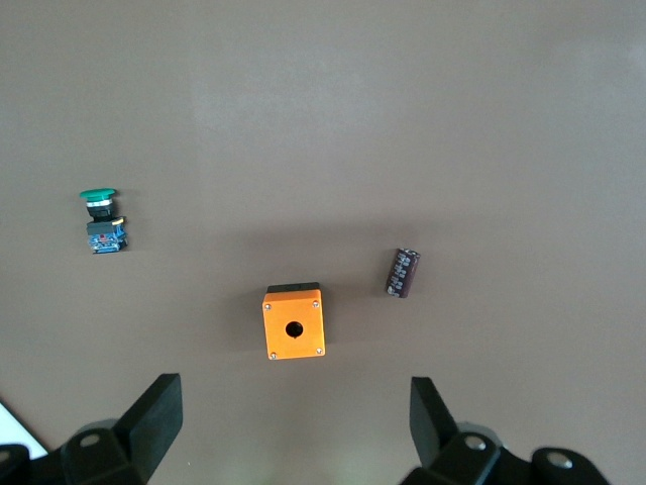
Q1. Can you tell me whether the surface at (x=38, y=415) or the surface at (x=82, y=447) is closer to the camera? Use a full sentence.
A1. Out of the surface at (x=38, y=415) and the surface at (x=82, y=447), closest to the camera is the surface at (x=82, y=447).

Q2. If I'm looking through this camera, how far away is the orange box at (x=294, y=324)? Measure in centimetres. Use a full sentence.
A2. The scene depth at the orange box at (x=294, y=324) is 49.7 cm.

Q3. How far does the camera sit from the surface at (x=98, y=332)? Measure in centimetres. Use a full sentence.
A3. Looking through the camera, the surface at (x=98, y=332) is about 54.2 cm away.

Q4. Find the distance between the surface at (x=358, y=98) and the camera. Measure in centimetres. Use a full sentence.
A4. By my estimate, the surface at (x=358, y=98) is 48.6 cm from the camera.

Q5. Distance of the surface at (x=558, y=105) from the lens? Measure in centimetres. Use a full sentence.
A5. In camera coordinates, the surface at (x=558, y=105) has a depth of 49.9 cm.

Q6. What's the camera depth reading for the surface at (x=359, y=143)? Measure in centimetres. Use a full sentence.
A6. Relative to the camera, the surface at (x=359, y=143) sits at a depth of 49.9 cm.

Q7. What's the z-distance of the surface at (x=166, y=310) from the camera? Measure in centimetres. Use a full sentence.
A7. The estimated depth of the surface at (x=166, y=310) from the camera is 53.9 cm.

